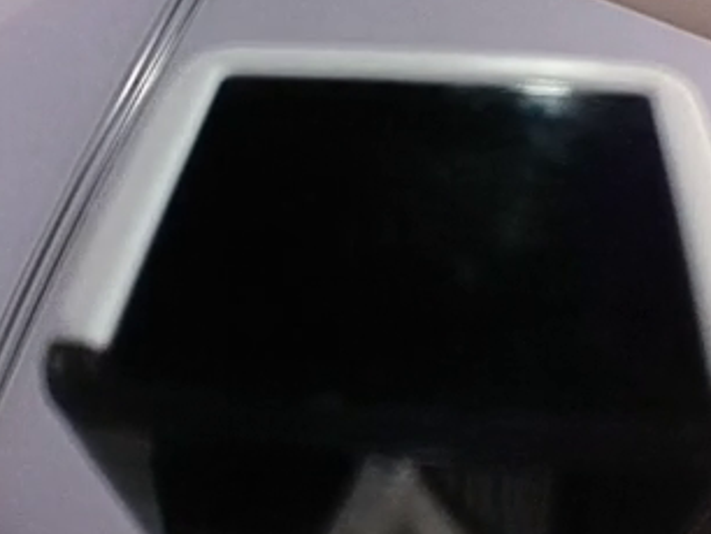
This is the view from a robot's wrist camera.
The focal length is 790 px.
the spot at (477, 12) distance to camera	34.2 in.
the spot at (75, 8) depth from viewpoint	31.8 in.
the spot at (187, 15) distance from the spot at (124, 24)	3.7 in.
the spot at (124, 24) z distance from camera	35.1 in.
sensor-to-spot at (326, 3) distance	36.1 in.
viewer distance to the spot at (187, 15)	37.6 in.
